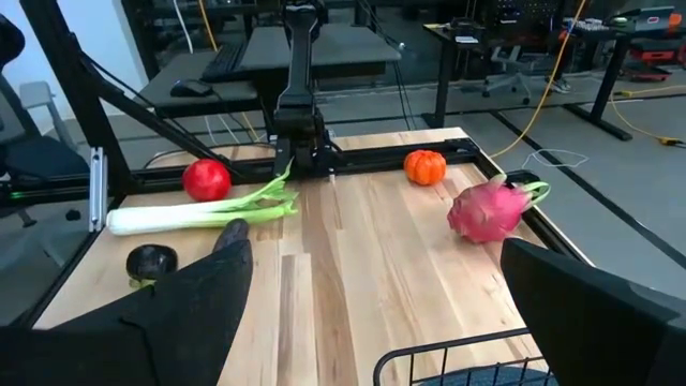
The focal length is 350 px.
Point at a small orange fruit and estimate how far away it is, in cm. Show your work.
Pixel: (426, 165)
Endpoints: (403, 168), (446, 168)
Span in the image = 446 - 403 = 43 px
True span ≈ 8.1 cm
Depth = focal length * true span / span in the image = 350 * 8.1 / 43 = 65.9 cm
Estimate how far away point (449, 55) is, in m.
2.447
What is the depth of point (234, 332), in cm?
9.2
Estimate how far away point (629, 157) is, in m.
2.471
